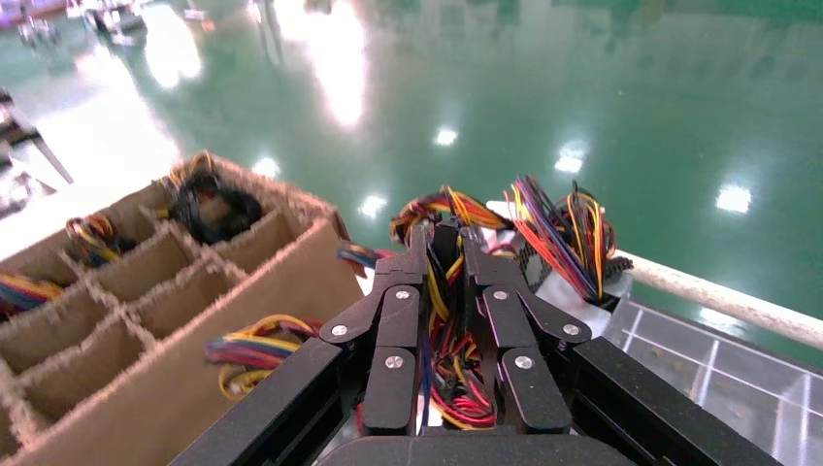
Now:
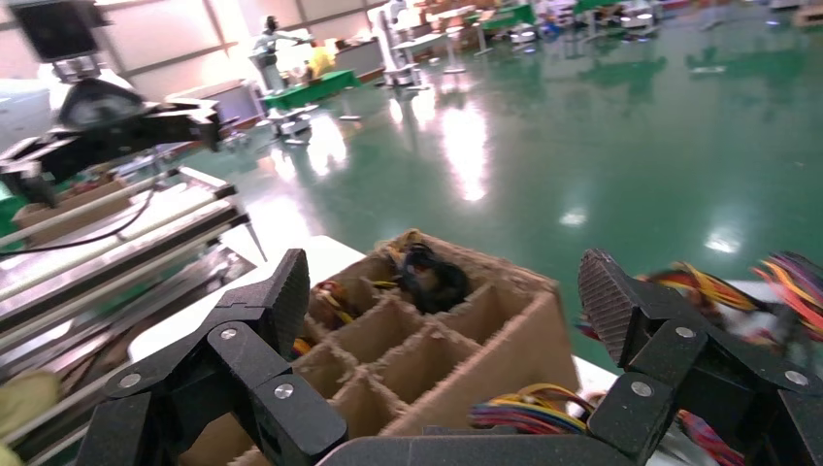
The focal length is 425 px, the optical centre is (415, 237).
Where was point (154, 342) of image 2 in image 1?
out of view
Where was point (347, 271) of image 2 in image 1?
[120, 203]
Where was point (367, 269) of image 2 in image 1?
[148, 199]
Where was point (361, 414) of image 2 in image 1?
[122, 357]
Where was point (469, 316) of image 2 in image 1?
[255, 244]
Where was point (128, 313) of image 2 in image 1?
out of view
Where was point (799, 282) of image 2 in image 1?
[526, 205]
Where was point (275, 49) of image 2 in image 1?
out of view
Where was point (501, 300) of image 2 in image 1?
[290, 227]
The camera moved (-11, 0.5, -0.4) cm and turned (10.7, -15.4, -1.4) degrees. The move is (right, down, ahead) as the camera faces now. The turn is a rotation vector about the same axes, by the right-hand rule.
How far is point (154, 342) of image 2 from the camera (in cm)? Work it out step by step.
Same point in image 1: out of view, so can't triangulate
Depth by eye ≈ 102.8 cm
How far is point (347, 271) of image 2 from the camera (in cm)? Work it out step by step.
Same point in image 1: (120, 203)
Lens distortion: small
Without the rotation = (120, 203) rotated by (-10.7, 15.4, 1.4) degrees = (265, 277)
Shift in x = 265 − 347 = -82 px
Pixels from centre = 265 − 415 = -150 px
Depth = (focal length × move right − pixels from centre × move ahead) / shift = (425 × (-11) − (-150) × (-0.4)) / (-82) = (-4675 − 60) / (-82) = -4735 / (-82) = 57.7 cm
